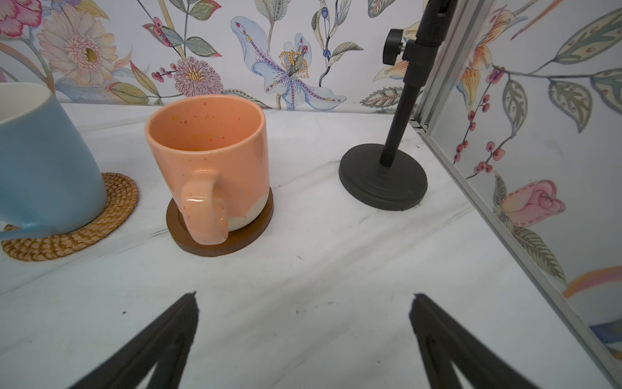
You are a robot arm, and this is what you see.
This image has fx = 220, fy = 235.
> Depth to the peach mug at <206, 135>, please.
(A) 0.150 meters
(B) 0.217 meters
(C) 0.315 meters
(D) 0.456 meters
(B)
> the move, not forward, that aims the claw at the peach mug at <206, 135>?
(A) right by 0.099 meters, then down by 0.033 meters
(B) left by 0.099 meters, then down by 0.033 meters
(C) left by 0.099 meters, then up by 0.033 meters
(D) right by 0.099 meters, then up by 0.033 meters
(C)
> I need the distance between the fingertips and the brown coaster at <50, 247>.
(A) 0.247 meters
(B) 0.152 meters
(A)
